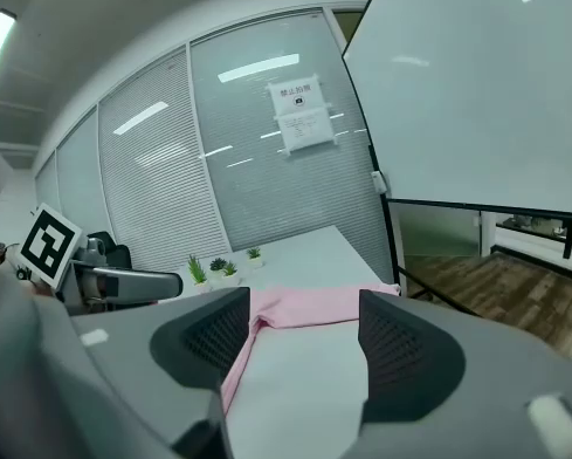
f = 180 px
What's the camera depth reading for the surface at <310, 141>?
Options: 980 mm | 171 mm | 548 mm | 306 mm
980 mm
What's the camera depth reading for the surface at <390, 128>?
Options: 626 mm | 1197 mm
626 mm
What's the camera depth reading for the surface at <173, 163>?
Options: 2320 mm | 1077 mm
1077 mm
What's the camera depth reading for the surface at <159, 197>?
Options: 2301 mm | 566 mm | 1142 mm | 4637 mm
1142 mm
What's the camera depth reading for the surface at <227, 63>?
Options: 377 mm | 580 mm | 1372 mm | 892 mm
892 mm
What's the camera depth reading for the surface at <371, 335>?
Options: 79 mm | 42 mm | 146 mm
79 mm
